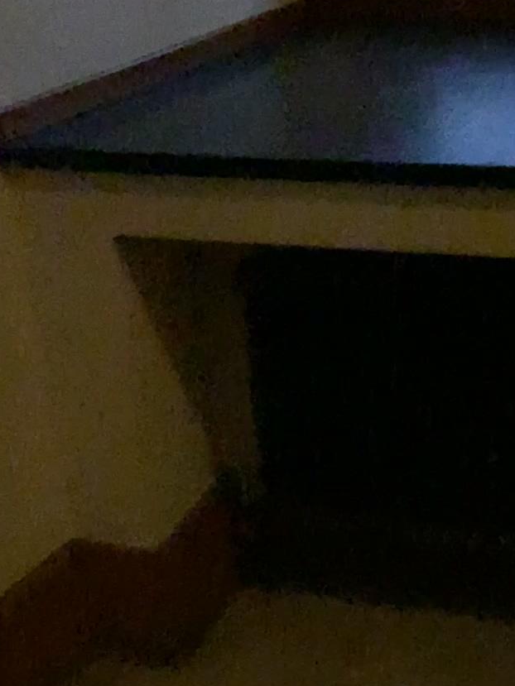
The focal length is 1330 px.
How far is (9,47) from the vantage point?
205 cm

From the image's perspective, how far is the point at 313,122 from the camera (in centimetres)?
262

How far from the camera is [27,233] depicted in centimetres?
209

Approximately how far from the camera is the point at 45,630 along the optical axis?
2.22 metres

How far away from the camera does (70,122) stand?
83.2 inches

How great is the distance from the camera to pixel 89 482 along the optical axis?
2.24 metres

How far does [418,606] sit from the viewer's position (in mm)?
2393

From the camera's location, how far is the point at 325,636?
2.34 meters

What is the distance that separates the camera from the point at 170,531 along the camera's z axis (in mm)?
2301
